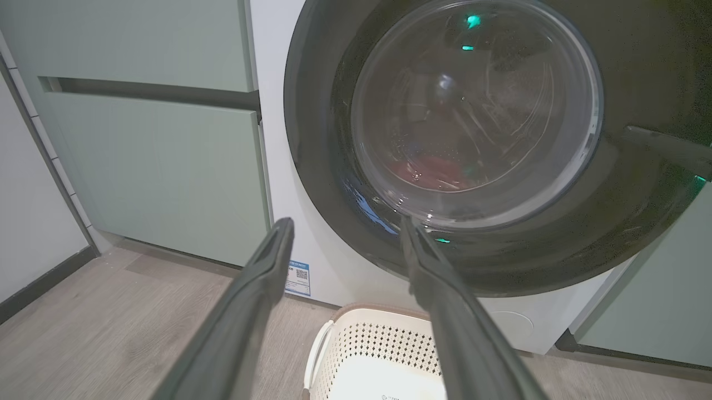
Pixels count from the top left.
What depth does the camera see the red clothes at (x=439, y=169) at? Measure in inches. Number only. 17.3
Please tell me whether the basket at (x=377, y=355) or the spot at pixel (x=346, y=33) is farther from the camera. basket at (x=377, y=355)
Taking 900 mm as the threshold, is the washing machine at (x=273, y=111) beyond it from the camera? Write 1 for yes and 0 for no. 0
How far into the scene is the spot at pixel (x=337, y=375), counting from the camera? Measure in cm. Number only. 52.9
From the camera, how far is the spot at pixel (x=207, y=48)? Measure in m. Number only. 0.411
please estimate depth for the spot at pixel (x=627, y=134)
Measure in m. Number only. 0.304
